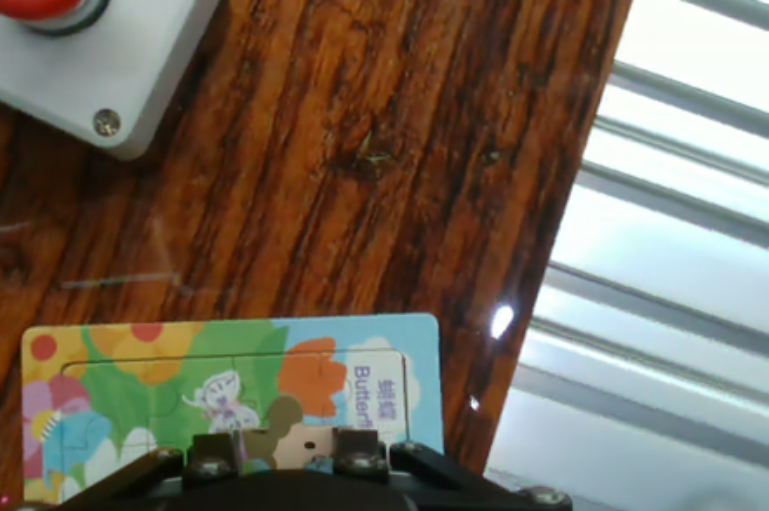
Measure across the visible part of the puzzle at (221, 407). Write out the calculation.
Actual size ≈ 14.8 cm
Edge pixels: (24, 415), (439, 400)
Size in pixels = √((439 − 24)² + (415 − 400)²) = 415 px
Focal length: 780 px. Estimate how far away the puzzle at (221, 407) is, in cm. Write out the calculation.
Depth = focal length × actual size ÷ size in pixels = 780 × 14.8 ÷ 415 = 27.8 cm
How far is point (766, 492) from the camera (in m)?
0.30
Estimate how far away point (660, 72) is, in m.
0.30
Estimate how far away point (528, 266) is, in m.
0.29
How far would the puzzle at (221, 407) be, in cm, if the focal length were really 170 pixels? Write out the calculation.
Depth = focal length × actual size ÷ size in pixels = 170 × 14.8 ÷ 415 = 6.1 cm
